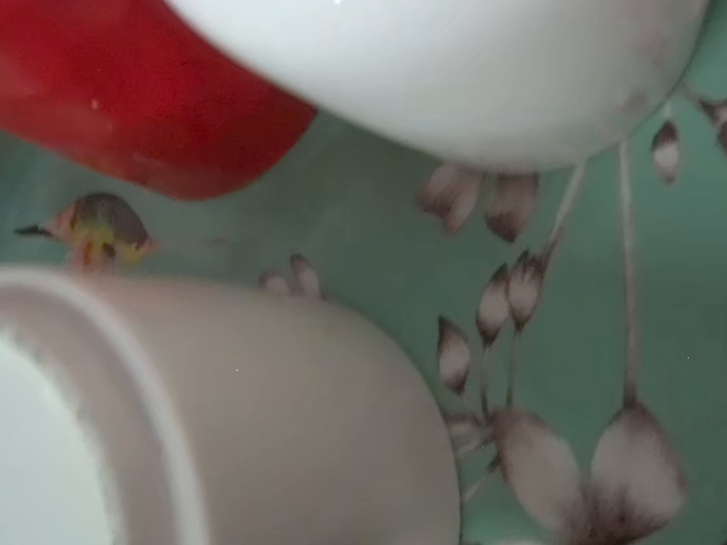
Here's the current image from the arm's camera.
point (585, 399) camera range:
138 millimeters
depth separation point (313, 538) to point (581, 291):
44 millimeters
farther object (point (210, 237) | point (553, 13)):
point (210, 237)
